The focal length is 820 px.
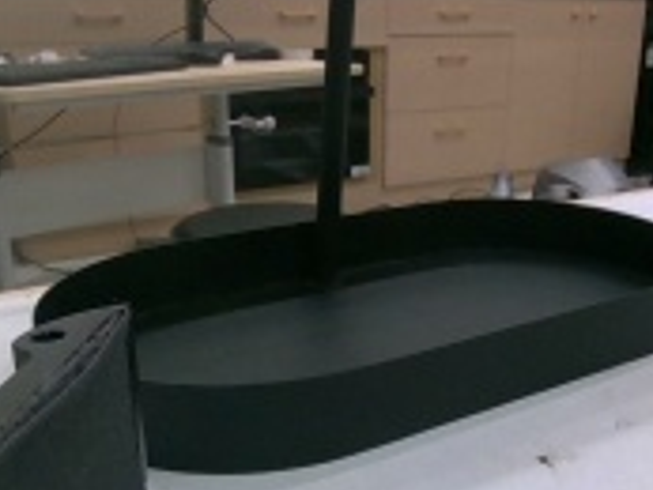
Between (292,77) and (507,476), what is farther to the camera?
(292,77)

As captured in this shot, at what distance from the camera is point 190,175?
2.183 metres

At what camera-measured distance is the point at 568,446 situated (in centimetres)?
26.2

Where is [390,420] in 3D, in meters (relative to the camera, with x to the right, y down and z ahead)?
(0.021, 0.058, 0.264)

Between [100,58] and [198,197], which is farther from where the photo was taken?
[198,197]

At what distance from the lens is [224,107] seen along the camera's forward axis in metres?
2.133

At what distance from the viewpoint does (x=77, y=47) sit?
2514 mm

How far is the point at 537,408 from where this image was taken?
0.288 metres

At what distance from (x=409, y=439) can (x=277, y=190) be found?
8.360 ft

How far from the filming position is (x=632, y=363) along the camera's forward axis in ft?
1.060

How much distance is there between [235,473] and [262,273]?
0.160 metres

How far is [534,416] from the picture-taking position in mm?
283

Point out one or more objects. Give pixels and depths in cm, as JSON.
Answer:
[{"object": "black oval tray", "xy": [420, 375], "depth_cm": 26.5}]

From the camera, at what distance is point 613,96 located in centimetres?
306.9

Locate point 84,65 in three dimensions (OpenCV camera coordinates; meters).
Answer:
(-0.440, -0.325, 1.564)

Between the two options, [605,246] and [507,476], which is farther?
[605,246]

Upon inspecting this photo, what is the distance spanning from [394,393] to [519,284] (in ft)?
0.583

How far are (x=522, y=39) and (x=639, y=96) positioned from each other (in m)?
0.649
